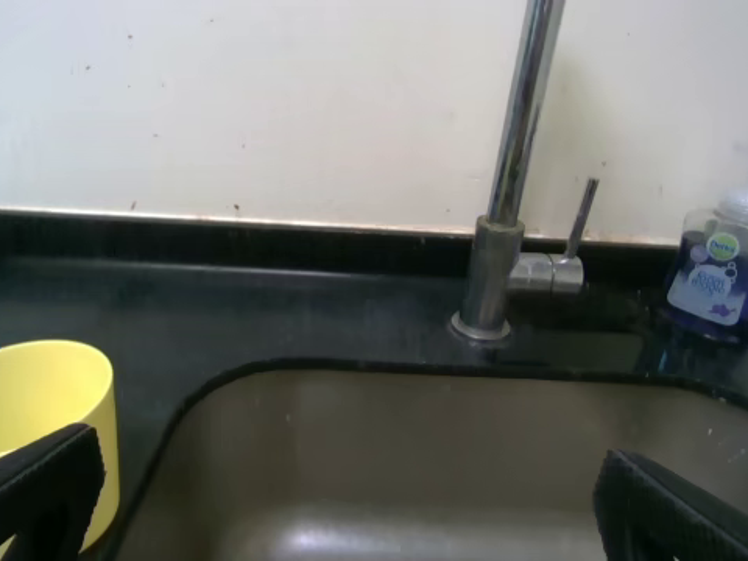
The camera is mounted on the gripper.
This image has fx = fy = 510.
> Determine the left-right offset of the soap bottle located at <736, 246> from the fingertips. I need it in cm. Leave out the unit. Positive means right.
+27.1
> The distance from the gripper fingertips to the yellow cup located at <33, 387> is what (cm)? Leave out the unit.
21.1
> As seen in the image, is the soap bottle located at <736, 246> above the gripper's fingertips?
Yes
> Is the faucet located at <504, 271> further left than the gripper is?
No
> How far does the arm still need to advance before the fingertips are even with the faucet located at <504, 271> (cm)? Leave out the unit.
24.9
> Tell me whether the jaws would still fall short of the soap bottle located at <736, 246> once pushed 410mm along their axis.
No
